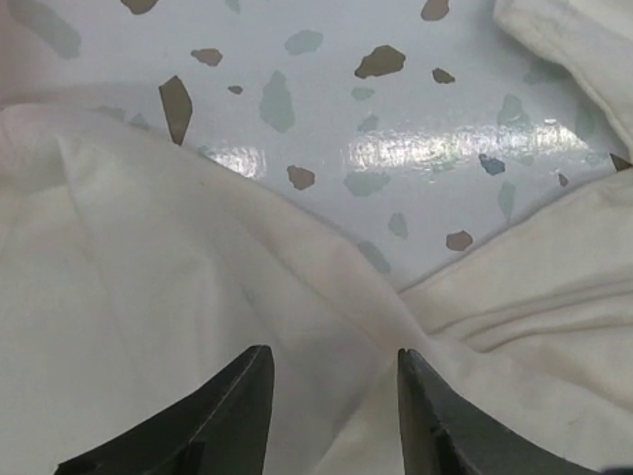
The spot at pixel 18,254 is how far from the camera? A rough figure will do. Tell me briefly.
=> Approximately 22 centimetres.
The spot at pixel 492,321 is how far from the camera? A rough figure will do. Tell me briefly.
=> Approximately 21 centimetres.
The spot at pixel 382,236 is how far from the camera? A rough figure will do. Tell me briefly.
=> Approximately 21 centimetres.
